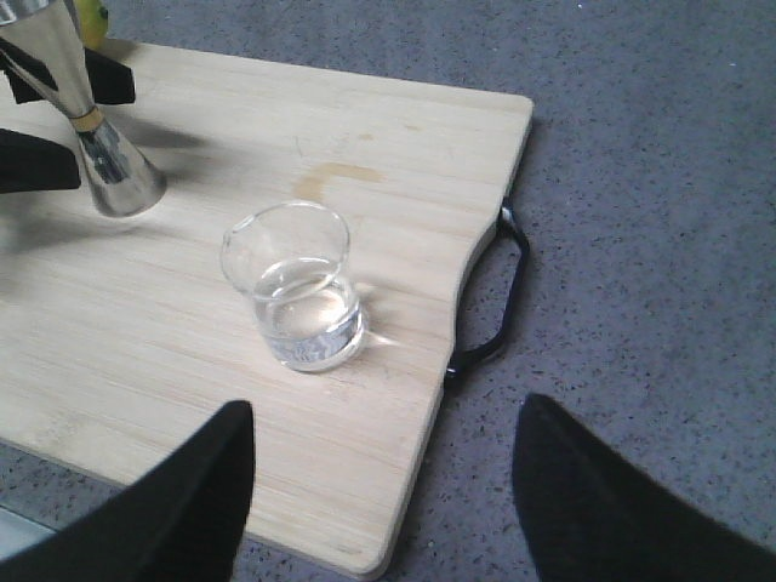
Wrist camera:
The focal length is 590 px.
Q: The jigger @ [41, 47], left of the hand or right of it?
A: Looks like left.
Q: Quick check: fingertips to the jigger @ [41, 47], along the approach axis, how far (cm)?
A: 18.1 cm along the approach axis.
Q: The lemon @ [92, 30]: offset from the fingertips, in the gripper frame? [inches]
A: Using the gripper's own axes, the move from the fingertips to the lemon @ [92, 30] is 7.7 in to the left, 3.4 in up and 13.3 in forward.
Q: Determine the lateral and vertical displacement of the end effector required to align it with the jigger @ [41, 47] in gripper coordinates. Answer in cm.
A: You'd move 14.9 cm to the left and 7.3 cm up.
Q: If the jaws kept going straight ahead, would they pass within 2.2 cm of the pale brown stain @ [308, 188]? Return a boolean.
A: False
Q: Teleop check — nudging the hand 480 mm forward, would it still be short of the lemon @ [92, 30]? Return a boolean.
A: False
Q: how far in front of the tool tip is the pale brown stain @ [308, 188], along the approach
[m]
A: I'd say 0.228 m.
